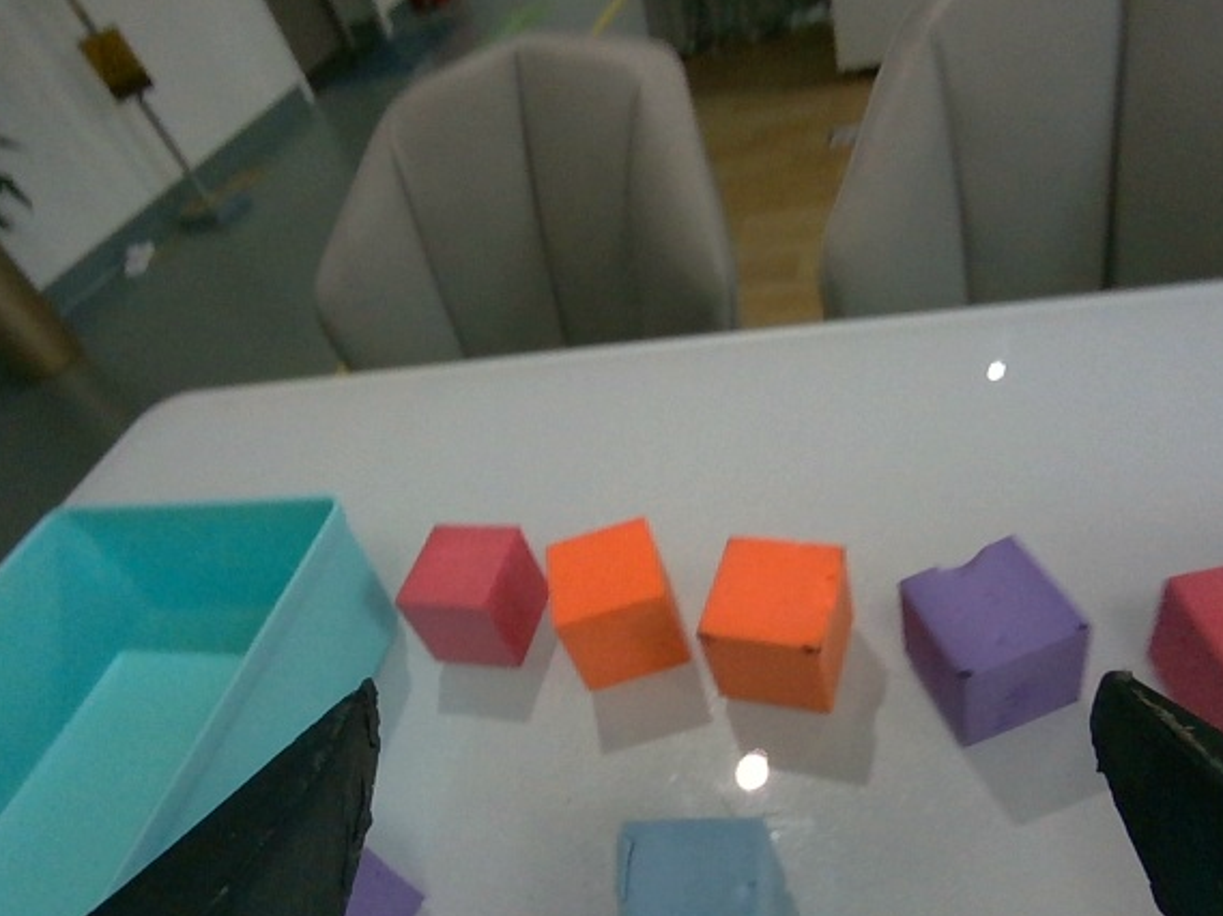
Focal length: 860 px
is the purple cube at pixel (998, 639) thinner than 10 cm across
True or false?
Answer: True.
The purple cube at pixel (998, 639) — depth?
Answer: 36.5 cm.
